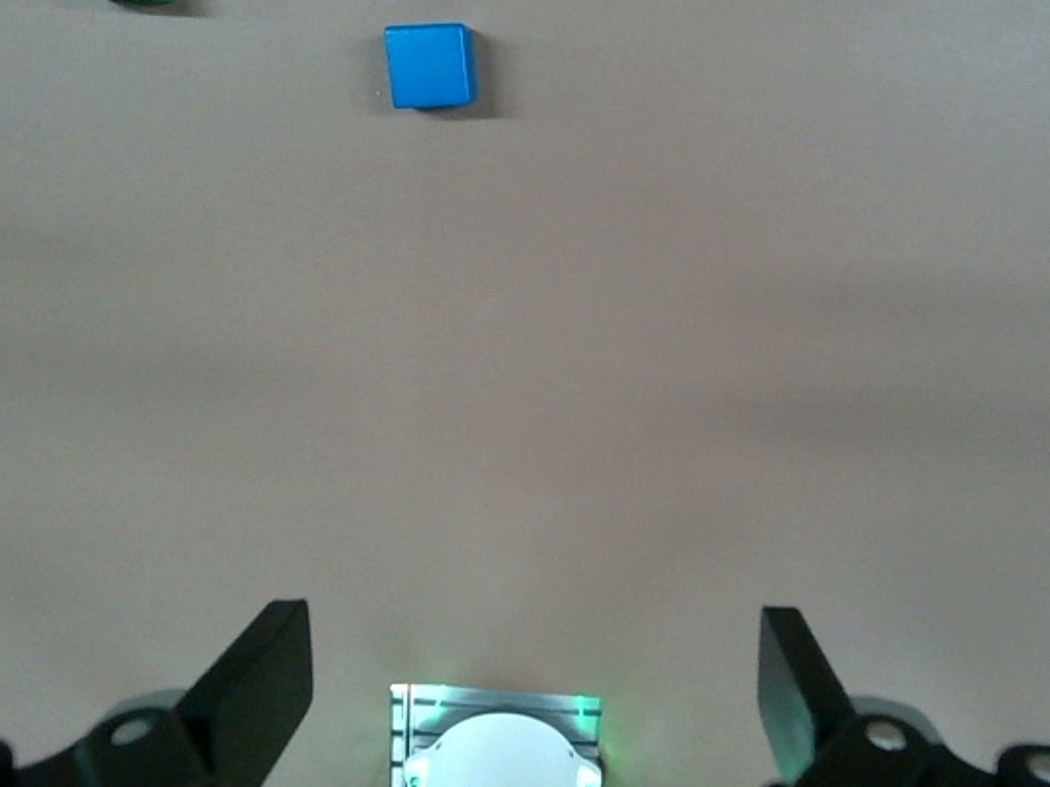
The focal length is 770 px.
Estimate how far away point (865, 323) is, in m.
0.59
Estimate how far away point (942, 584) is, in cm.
67.7
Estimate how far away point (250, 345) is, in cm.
59.4
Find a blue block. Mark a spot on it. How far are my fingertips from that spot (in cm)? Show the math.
Where the fingertips would meet: pixel (543, 623), depth ≈ 16.4 cm
Blue block: pixel (428, 54), depth ≈ 47.9 cm
Forward = object depth - fingertip depth = 47.9 - 16.4 = 31.5 cm
Right of the fingertips ≈ -9.4 cm
Down from the fingertips ≈ -24.3 cm
Distance = sqrt(forward^2 + right^2 + down^2) = sqrt(31.5^2 + (-9.4)^2 + (-24.3)^2) = 40.9 cm
